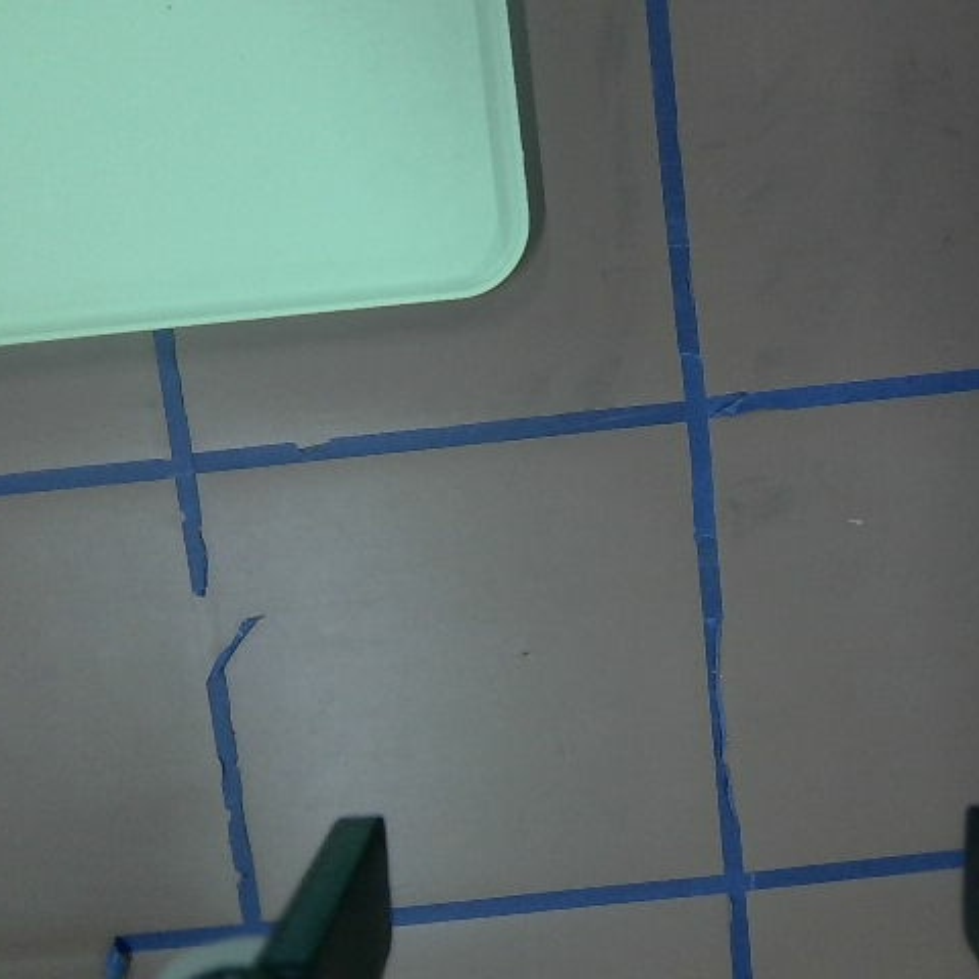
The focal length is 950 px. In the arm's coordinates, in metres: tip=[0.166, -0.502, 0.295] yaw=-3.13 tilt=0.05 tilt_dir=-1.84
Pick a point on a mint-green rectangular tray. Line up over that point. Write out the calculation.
Mint-green rectangular tray: pixel (162, 162)
Going straight down, the gripper lands at: (621, 579)
Offset right in the image ≈ -0.205 m
Offset up in the image ≈ 0.197 m
Image right, in the arm's axes = (cos(yaw), sin(yaw)) = (cos(-3.13), sin(-3.13)) = (-1.000, -0.012)
Image up, in the arm's axes = (-sin(yaw), cos(yaw)) = (0.012, -1.000)
Move = offset right × image right + offset up × image up = -0.205 × (-1.000, -0.012) + 0.197 × (0.012, -1.000) = (0.207, -0.195) m
Goal = tip + move = (0.166, -0.502) + (0.207, -0.195) = (0.373, -0.697) m
Distance to move = √(0.207² + (-0.195)²) = 0.284 m
Lined up to begin with (within 0.02 m)? 0.284 ≥ 0.02, so no
